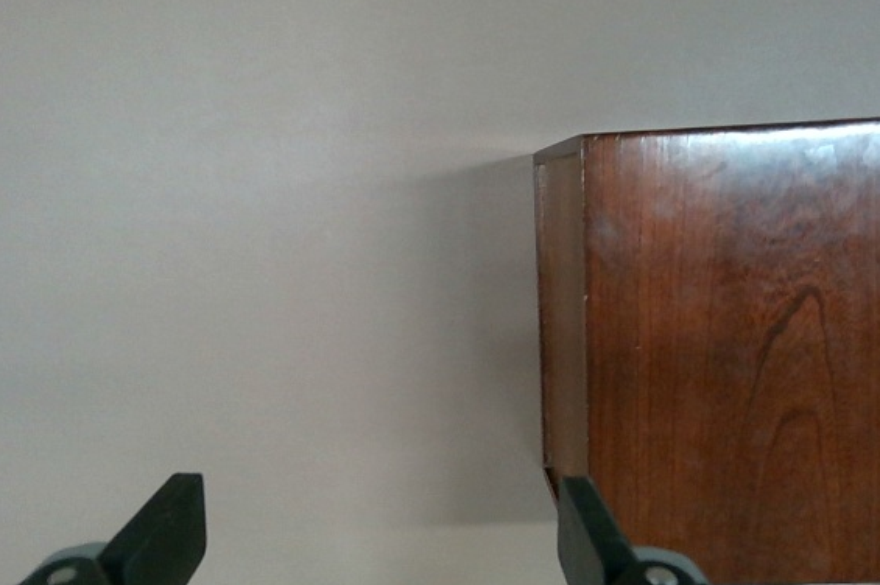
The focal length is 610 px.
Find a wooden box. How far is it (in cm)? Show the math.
Location: (728, 266)
Edge pixels: (723, 129), (730, 581)
Apparent size = √((730 - 723)² + (581 - 129)²) = 452 px
True size ≈ 33.5 cm
Depth = focal length · true size / apparent size = 610 · 33.5 / 452 = 45.2 cm
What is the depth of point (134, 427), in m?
0.676
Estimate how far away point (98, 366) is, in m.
0.668
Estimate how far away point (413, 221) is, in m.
0.633
